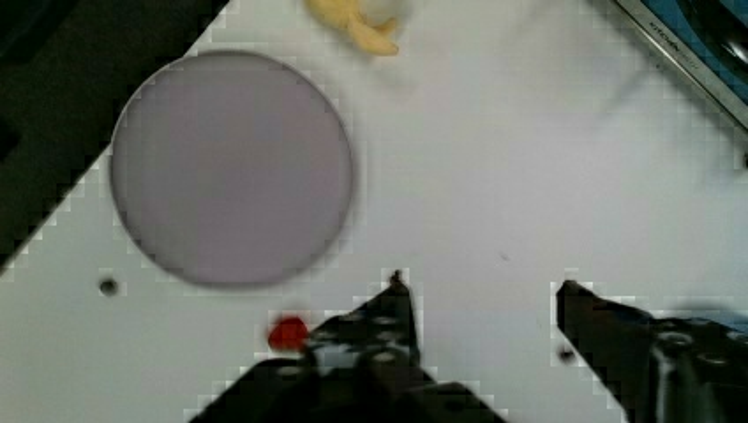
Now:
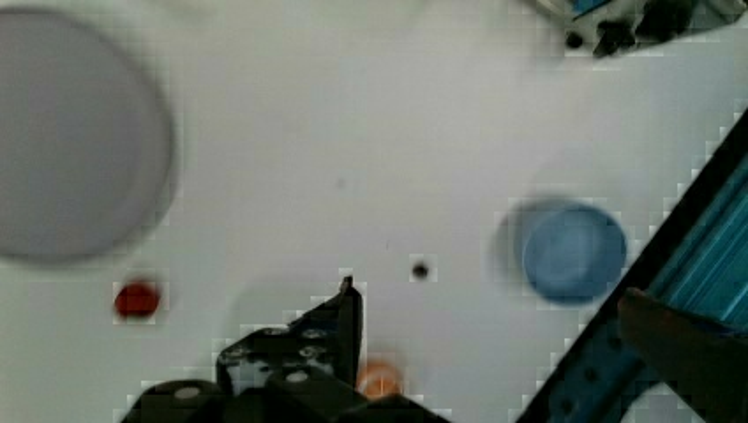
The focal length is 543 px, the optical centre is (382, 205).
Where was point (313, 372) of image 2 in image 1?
on the gripper
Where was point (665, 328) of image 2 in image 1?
on the gripper
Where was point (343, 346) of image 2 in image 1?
on the gripper
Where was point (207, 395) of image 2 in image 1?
on the gripper
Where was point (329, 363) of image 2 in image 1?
on the gripper
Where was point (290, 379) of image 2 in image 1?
on the gripper
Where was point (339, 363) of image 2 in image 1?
on the gripper
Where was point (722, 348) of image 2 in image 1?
on the gripper
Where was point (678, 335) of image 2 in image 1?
on the gripper
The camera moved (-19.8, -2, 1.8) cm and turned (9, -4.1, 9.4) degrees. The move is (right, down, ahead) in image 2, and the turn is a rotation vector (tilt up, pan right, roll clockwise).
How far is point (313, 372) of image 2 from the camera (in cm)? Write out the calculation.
Match in image 1: it moves with the camera, so can't triangulate
Estimated depth ≈ 10.2 cm
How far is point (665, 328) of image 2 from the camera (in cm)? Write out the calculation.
Match in image 1: it moves with the camera, so can't triangulate
Estimated depth ≈ 14.7 cm
